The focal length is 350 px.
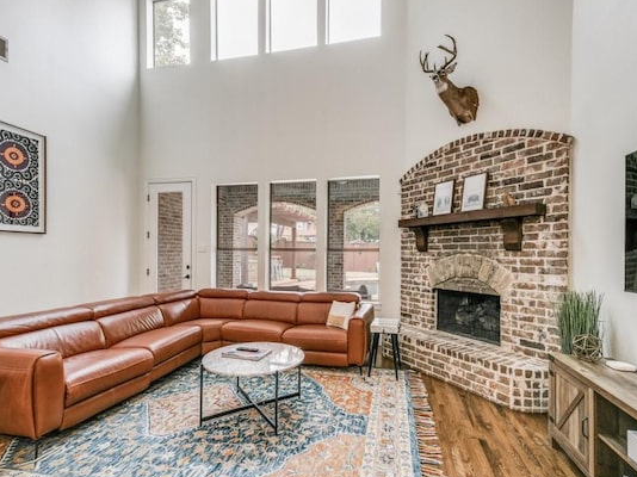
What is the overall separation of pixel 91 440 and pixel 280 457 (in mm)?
1283

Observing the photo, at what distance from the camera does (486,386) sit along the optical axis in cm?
296

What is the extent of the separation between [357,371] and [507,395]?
1.39m

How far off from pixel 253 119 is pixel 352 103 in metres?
1.44

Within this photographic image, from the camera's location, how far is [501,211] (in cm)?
311

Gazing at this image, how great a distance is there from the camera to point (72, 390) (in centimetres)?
227

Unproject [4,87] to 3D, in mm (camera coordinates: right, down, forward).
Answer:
(-3143, -1502, 3625)

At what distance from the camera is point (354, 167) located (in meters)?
4.69

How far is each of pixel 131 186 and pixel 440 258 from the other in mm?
4544

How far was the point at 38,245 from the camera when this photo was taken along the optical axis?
390 cm

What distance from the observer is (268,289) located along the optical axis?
200 inches

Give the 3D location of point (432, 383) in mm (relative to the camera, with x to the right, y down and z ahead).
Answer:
(1107, 1408, 3293)

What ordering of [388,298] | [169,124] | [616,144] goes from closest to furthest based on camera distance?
[616,144], [388,298], [169,124]

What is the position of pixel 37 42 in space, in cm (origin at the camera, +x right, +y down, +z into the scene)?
(-308, -214, 399)

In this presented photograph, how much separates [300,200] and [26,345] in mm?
3361

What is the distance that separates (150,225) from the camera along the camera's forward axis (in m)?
5.46

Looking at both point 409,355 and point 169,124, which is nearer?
point 409,355

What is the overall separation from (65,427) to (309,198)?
3.61 metres

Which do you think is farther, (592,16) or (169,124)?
(169,124)

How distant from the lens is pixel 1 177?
354 cm

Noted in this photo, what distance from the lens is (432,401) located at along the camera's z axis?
9.51 ft

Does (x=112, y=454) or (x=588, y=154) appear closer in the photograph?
(x=112, y=454)

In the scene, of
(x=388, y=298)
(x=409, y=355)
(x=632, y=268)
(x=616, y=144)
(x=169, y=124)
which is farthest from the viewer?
(x=169, y=124)
